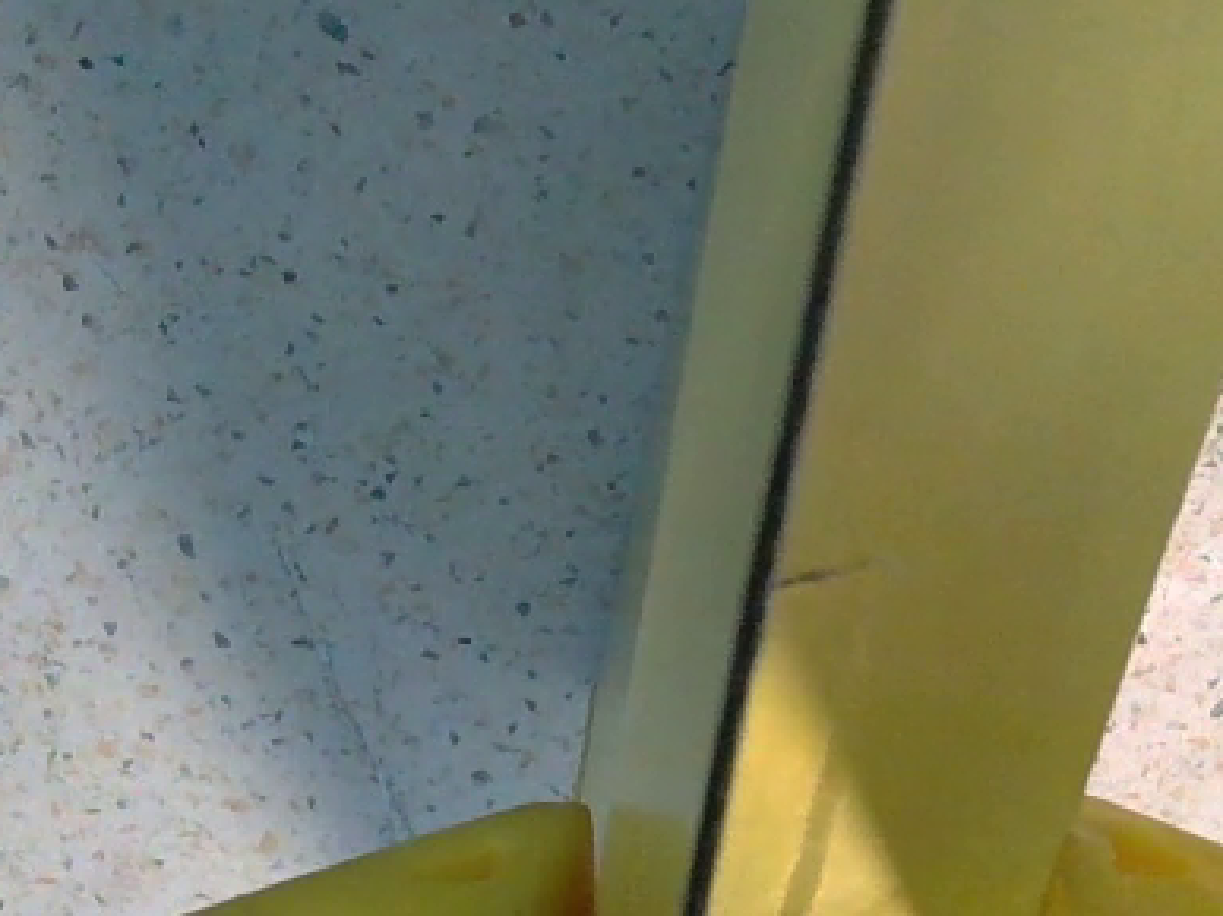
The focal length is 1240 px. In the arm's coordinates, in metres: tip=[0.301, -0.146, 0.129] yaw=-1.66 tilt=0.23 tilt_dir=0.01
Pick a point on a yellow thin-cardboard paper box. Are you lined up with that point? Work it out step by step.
Yellow thin-cardboard paper box: pixel (1091, 292)
Spot straight below the gripper: (790, 866)
Offset right in the picture ≈ 0.016 m
Offset up in the picture ≈ 0.047 m
Picture right, in the arm's axes = (cos(yaw), sin(yaw)) = (cos(-1.66), sin(-1.66)) = (-0.089, -0.996)
Picture up, in the arm's axes = (-sin(yaw), cos(yaw)) = (0.996, -0.089)
Move = offset right · picture right + offset up · picture up = 0.016 · (-0.089, -0.996) + 0.047 · (0.996, -0.089) = (0.045, -0.020) m
Goal = tip + move = (0.301, -0.146) + (0.045, -0.020) = (0.346, -0.166) m
Distance to move = √(0.045² + (-0.020)²) = 0.049 m
Lined up (within 0.02 m)? 0.049 ≥ 0.02, so no
